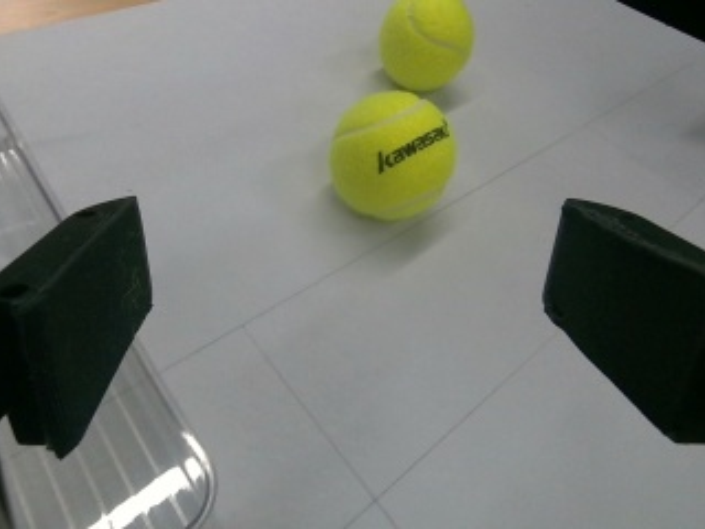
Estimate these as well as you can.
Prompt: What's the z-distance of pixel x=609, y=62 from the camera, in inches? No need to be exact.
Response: approx. 18 inches

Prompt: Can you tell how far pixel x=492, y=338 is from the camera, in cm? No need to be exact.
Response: approx. 24 centimeters

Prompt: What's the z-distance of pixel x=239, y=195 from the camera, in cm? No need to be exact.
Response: approx. 27 centimeters

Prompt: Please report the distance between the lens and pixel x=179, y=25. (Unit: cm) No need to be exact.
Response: approx. 37 centimeters

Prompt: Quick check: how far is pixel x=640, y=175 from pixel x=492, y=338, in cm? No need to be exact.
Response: approx. 20 centimeters

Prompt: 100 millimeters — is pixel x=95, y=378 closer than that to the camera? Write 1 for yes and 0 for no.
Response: 1

